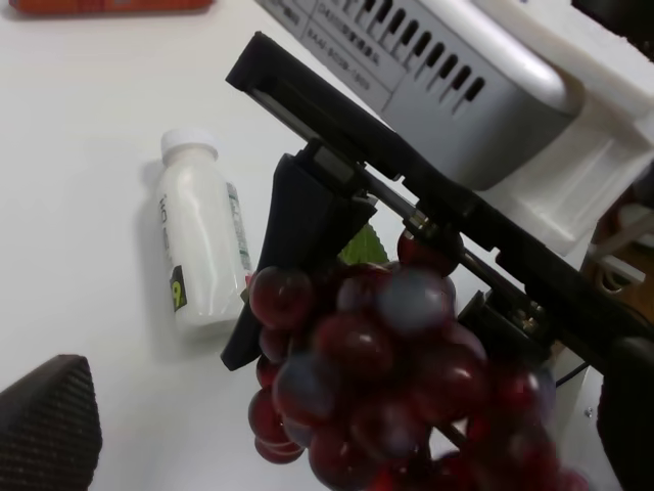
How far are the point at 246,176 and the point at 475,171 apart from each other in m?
0.400

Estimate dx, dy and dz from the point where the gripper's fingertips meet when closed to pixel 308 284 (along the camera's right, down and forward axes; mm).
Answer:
(-10, -17, 57)

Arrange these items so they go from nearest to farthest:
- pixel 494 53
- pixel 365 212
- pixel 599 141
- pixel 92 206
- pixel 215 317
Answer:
pixel 494 53 → pixel 599 141 → pixel 365 212 → pixel 215 317 → pixel 92 206

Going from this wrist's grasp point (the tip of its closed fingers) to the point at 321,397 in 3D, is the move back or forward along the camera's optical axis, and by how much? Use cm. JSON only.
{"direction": "forward", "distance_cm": 4.0}

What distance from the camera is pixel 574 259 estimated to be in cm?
52.5

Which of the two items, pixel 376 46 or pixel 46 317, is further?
pixel 46 317

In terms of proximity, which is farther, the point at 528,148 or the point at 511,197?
the point at 511,197

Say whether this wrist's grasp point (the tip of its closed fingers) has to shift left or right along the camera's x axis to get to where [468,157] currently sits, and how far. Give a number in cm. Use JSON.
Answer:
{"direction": "right", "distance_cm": 2.0}

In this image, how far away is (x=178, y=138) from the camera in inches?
17.50

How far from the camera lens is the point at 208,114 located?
0.511m

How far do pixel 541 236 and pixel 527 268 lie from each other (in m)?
0.023

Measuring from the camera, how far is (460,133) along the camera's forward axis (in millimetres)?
106

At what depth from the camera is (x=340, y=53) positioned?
113 millimetres

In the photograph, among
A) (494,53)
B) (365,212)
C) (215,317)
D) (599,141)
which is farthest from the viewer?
(215,317)

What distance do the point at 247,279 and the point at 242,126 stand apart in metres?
0.153

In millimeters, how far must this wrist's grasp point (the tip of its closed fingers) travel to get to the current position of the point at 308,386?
43

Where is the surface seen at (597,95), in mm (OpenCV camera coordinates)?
(44, -25, 105)

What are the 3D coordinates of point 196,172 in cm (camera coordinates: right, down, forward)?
(-9.3, -5.2, 43.6)

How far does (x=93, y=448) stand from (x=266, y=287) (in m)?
0.068

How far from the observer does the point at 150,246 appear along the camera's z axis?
463 millimetres

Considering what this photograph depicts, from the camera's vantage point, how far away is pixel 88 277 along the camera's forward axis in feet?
1.467

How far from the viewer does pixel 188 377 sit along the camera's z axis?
17.10 inches

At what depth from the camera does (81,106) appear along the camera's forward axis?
49.4 cm

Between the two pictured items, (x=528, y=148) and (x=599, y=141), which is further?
(x=599, y=141)

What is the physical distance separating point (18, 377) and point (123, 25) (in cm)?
29.6

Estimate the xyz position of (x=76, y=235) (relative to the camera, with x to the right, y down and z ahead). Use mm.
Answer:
(-185, -8, 456)

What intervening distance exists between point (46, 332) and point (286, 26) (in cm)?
37.5
